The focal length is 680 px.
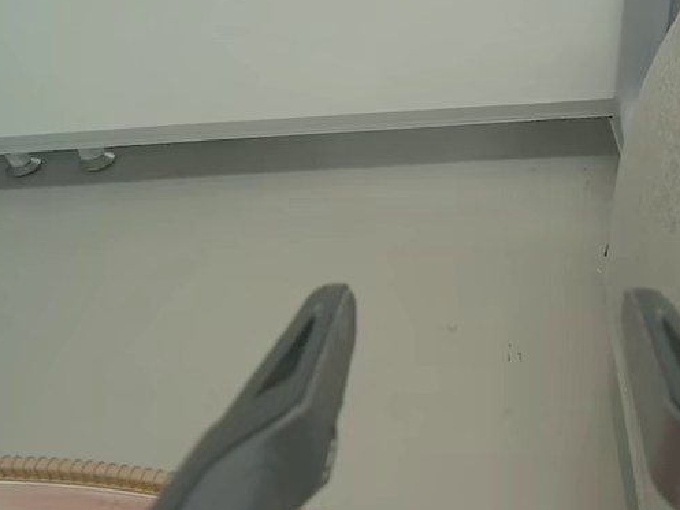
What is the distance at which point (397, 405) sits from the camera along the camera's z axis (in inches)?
20.22

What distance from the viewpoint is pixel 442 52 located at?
24.21 inches

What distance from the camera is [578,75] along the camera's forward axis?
609 millimetres

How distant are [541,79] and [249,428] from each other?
603 millimetres

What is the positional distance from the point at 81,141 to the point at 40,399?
28.1 centimetres

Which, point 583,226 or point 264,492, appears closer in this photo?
point 264,492

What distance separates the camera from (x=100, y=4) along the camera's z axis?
632 millimetres

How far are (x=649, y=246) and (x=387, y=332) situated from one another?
30.9 cm

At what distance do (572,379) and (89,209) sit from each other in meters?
0.541

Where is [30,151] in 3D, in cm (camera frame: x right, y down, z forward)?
(-32.0, -10.9, 76.7)

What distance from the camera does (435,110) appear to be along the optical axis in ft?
2.162

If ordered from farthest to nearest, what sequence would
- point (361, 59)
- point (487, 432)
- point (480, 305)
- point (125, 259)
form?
point (125, 259), point (361, 59), point (480, 305), point (487, 432)

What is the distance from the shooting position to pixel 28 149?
2.517 ft

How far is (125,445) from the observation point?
546 millimetres

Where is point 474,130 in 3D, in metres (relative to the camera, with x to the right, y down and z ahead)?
(0.150, -0.140, 0.742)

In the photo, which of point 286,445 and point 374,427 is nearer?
point 286,445

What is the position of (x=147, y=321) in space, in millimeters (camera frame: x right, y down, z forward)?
(-168, 60, 634)

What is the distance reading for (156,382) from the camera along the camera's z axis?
0.583m

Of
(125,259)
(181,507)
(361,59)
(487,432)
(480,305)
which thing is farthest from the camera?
(125,259)

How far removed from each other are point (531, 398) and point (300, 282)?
0.793ft

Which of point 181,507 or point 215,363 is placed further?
point 215,363

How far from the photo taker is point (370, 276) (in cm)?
61.6

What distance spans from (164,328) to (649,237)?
454mm
